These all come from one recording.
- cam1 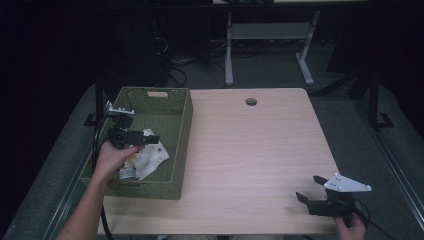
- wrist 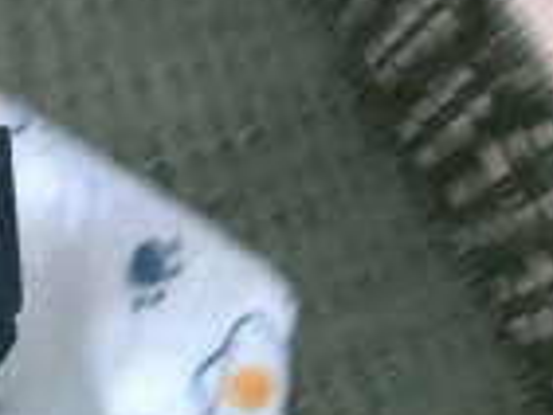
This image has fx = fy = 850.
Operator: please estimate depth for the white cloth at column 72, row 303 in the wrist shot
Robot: 17.8 centimetres
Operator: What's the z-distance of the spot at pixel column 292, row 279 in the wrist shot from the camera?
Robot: 22.9 centimetres
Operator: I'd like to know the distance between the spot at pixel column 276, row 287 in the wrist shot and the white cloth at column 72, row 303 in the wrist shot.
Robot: 5.3 centimetres
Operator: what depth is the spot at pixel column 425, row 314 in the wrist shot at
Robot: 23.9 centimetres
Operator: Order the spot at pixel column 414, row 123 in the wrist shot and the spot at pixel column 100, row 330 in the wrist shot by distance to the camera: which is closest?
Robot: the spot at pixel column 100, row 330 in the wrist shot
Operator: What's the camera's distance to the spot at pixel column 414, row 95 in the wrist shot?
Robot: 23.1 centimetres
